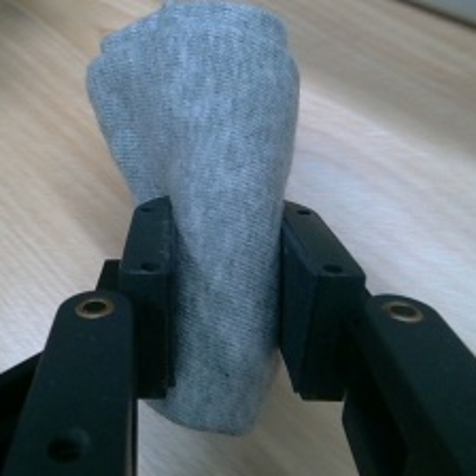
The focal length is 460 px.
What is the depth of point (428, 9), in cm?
15.9
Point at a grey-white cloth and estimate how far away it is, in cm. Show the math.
Pixel: (192, 73)
Edge pixels: (193, 3), (193, 428)
Span in the image = 428 - 3 = 425 px
True span ≈ 7.9 cm
Depth = focal length · true span / span in the image = 460 · 7.9 / 425 = 8.6 cm
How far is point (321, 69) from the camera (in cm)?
15.8
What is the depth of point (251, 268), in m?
0.084
